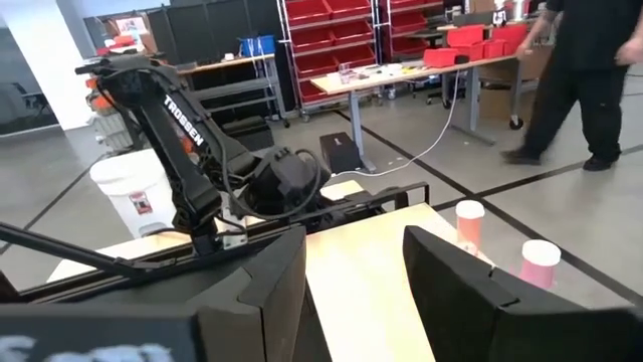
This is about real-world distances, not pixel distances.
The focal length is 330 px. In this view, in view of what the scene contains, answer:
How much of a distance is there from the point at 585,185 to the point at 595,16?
105.6 centimetres

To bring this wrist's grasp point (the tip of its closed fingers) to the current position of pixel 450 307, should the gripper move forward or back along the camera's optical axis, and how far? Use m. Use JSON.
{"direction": "back", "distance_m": 0.035}

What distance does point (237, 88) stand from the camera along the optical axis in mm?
4192

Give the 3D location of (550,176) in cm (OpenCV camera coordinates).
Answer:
(164.8, -4.7, 233.4)

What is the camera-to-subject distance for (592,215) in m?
1.889

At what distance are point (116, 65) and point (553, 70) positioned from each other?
2.420 meters

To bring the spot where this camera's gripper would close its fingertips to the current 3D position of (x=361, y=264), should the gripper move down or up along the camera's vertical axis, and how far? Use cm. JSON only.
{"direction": "down", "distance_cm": 7.7}

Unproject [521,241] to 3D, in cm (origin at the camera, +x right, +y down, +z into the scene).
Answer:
(110.4, 32.6, 178.7)

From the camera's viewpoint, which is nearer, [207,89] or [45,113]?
[207,89]

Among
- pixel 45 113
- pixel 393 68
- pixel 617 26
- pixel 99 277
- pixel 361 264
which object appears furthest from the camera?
pixel 45 113

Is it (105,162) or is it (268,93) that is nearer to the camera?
(105,162)

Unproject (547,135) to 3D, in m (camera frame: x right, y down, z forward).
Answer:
(1.635, -0.348, 2.346)

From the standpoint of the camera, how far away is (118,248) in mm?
744

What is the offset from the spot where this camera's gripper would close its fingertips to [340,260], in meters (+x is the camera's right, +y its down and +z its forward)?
(0.010, 0.075, 0.281)

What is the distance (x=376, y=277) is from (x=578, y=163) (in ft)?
9.243

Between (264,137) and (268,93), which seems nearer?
(264,137)

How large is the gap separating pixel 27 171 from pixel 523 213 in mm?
5595

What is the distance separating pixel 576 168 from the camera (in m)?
2.371

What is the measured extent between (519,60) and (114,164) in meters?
3.461

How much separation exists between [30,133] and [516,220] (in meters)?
6.938

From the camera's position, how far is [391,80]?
2.476 metres

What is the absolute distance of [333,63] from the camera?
445.6 cm

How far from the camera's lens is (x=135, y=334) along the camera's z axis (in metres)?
0.035

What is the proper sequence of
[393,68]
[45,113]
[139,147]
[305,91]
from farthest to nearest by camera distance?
[45,113], [305,91], [393,68], [139,147]

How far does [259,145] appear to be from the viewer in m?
3.816

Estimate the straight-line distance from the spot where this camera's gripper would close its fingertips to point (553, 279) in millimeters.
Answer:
244

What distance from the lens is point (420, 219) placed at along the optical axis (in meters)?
0.439
